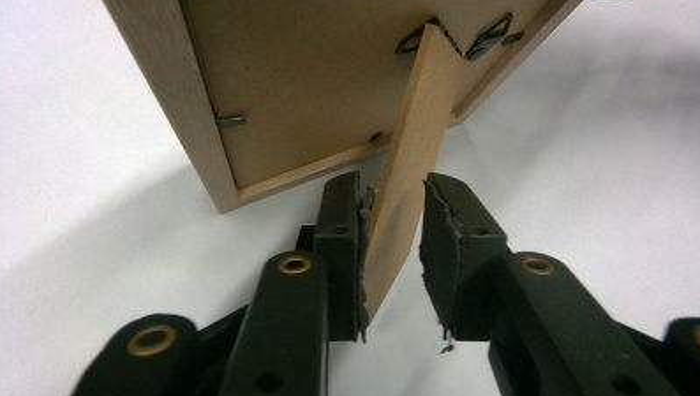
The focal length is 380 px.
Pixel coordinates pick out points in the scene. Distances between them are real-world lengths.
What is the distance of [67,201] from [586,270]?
20.7 cm

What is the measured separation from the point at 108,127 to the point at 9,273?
0.069m

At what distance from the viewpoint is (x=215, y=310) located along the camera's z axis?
13.4 cm

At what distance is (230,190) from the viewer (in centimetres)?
13.9

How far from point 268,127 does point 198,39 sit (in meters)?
0.043

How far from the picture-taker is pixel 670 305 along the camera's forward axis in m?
0.145

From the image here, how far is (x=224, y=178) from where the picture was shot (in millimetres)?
129

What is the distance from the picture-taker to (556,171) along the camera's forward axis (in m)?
0.175

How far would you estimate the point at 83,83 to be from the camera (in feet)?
0.602

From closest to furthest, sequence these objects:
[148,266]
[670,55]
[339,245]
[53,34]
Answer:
[339,245] → [148,266] → [53,34] → [670,55]

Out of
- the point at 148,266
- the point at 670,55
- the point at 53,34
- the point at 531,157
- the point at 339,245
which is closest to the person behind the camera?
the point at 339,245

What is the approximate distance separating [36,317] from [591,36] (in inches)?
12.15

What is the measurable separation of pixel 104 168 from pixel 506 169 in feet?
0.573

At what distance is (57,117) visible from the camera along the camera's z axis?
173 millimetres

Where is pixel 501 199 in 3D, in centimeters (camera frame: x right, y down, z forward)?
(6.6, 0.1, 16.5)

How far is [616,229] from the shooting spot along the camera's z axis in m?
0.161

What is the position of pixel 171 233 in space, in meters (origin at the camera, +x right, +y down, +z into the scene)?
(-0.068, 0.014, 0.148)

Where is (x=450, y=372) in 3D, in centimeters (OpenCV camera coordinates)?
(3.4, 5.9, 12.8)

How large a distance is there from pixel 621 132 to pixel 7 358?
0.269 m

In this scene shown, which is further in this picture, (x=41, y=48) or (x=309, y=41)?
(x=41, y=48)

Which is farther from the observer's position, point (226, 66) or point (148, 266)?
point (148, 266)

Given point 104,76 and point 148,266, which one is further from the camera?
point 104,76

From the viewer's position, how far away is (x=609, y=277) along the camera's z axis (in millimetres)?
150
